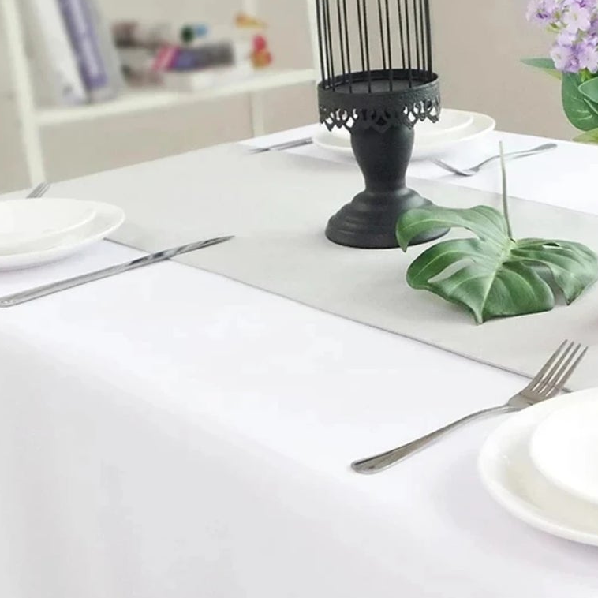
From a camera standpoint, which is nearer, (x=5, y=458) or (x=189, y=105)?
(x=5, y=458)

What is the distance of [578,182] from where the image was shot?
4.88ft

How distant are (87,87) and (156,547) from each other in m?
1.80

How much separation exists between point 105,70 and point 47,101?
14cm

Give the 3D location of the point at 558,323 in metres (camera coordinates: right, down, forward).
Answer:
(0.20, 0.02, 1.06)

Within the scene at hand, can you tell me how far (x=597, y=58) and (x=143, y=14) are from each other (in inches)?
81.3

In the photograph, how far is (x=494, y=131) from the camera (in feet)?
5.79

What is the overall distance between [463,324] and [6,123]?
190cm

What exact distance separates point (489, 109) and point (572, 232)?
1985 mm

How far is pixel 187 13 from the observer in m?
2.97

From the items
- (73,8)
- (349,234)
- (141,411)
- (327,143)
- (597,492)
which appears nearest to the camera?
(597,492)

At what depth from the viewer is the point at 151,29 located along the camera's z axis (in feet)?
9.10

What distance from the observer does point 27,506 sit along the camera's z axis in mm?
1116

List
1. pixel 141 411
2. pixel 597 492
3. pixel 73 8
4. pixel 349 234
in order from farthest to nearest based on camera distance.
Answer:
pixel 73 8
pixel 349 234
pixel 141 411
pixel 597 492

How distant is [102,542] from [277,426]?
0.69ft

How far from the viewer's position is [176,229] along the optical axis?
1.41 metres

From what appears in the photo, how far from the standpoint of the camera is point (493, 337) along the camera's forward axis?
1.03 meters

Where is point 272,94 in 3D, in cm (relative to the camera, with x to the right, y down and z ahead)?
(-6, -48, 320)

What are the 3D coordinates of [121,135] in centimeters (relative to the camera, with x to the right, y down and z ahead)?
(-38, -35, 293)

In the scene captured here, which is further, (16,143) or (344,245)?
(16,143)

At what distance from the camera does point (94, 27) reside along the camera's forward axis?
2.64 metres

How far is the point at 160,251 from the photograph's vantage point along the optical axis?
52.5 inches

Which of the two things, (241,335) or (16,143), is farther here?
(16,143)
